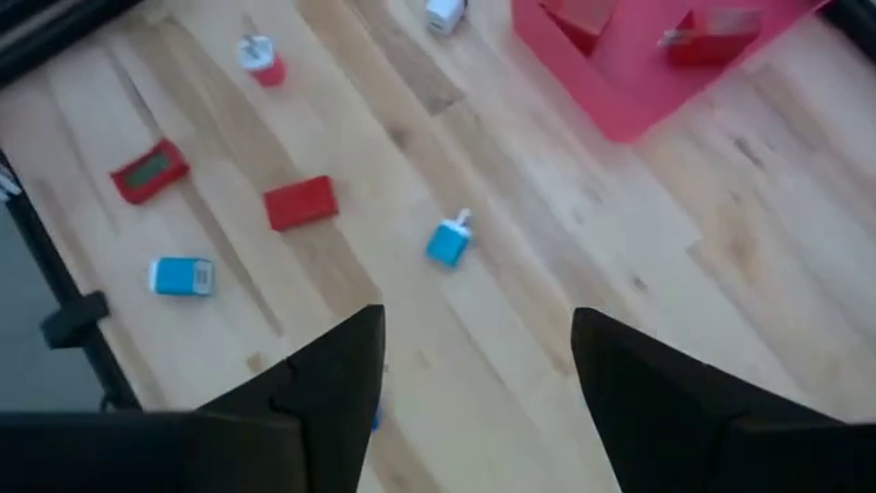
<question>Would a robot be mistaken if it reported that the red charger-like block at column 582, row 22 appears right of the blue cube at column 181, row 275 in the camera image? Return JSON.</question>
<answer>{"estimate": "no"}</answer>
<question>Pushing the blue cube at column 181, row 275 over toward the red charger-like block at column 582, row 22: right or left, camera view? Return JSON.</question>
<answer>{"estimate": "right"}</answer>
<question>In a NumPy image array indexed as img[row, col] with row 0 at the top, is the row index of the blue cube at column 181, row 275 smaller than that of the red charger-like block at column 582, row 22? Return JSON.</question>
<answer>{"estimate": "no"}</answer>
